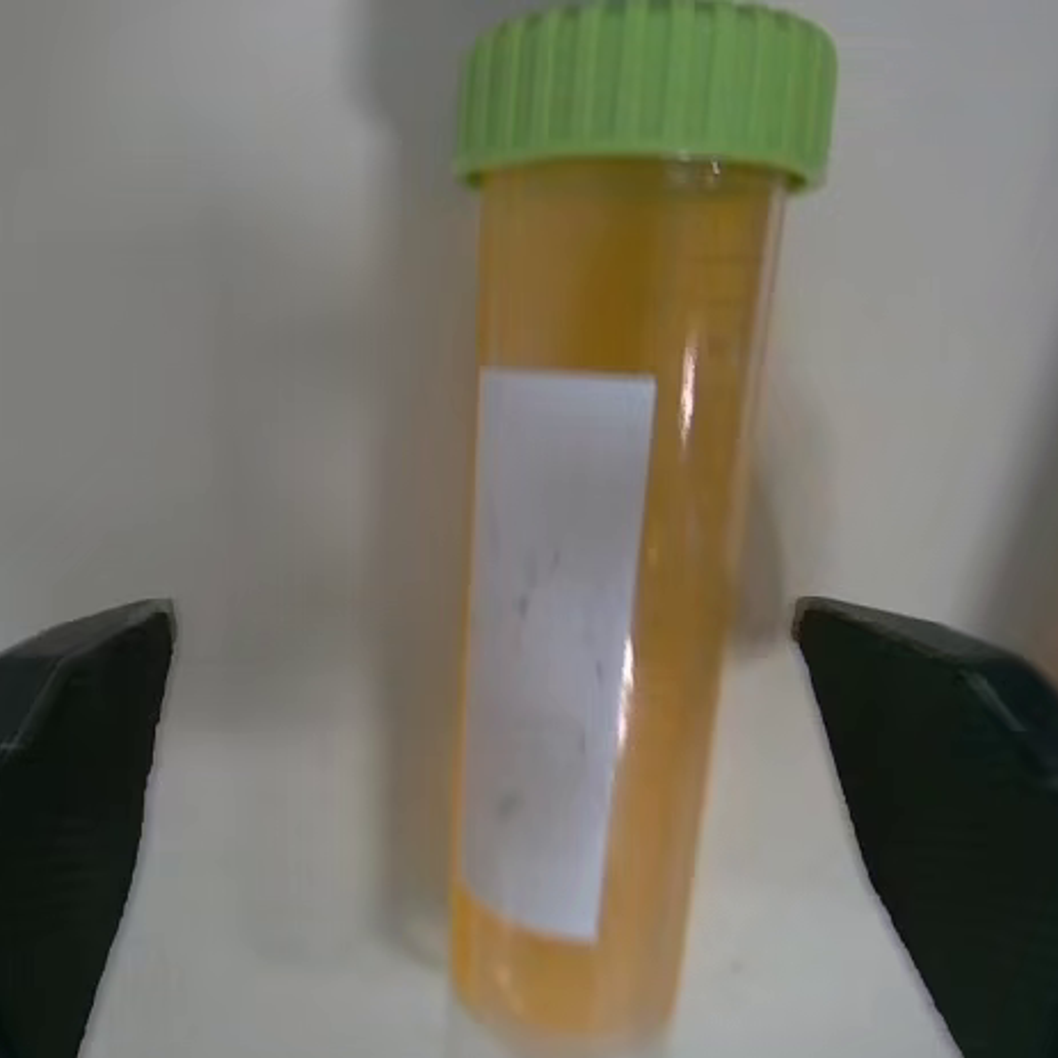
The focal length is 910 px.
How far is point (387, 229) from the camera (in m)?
0.102
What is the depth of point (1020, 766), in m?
0.064
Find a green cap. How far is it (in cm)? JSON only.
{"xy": [608, 78], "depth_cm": 7.5}
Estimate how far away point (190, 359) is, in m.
0.109
